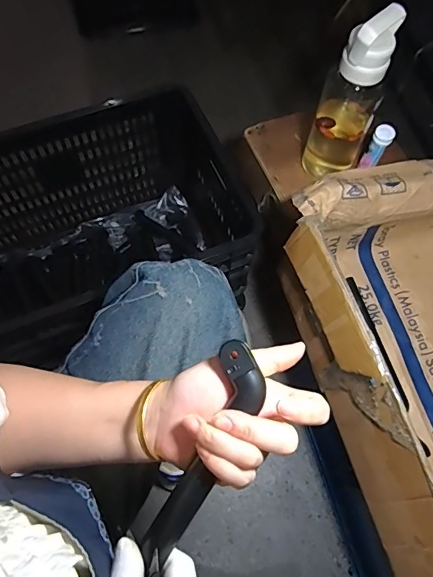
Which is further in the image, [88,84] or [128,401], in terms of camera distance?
[88,84]

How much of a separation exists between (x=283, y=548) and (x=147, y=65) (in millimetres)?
1362

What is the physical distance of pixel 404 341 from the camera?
2.406 ft

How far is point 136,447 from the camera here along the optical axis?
13.25 inches

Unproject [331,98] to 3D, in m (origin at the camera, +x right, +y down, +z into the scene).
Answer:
(0.186, -0.305, 0.751)

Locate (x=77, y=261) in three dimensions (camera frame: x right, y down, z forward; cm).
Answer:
(-29.1, -5.5, 95.7)

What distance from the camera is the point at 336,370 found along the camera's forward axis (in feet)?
2.075

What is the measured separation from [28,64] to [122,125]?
0.888 metres

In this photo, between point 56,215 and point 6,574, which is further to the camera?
point 56,215

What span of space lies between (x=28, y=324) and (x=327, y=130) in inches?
21.50

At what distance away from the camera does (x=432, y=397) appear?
0.694 meters

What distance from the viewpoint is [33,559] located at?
0.229 metres

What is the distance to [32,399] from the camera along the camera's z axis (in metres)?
0.355

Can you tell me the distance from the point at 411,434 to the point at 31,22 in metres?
1.545

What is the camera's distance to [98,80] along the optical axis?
1479 millimetres

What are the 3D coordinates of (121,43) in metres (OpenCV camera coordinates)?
(-0.287, -0.733, 1.410)

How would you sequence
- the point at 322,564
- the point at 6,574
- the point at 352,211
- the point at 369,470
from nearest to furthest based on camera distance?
the point at 6,574
the point at 369,470
the point at 352,211
the point at 322,564

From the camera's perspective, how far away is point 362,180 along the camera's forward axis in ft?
2.270

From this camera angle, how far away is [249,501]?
2.702 ft

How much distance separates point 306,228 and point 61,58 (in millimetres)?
1213

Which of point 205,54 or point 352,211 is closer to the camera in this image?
point 352,211

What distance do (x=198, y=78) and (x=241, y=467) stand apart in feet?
4.417

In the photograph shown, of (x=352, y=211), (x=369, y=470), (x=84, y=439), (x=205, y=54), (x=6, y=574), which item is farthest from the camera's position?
(x=205, y=54)
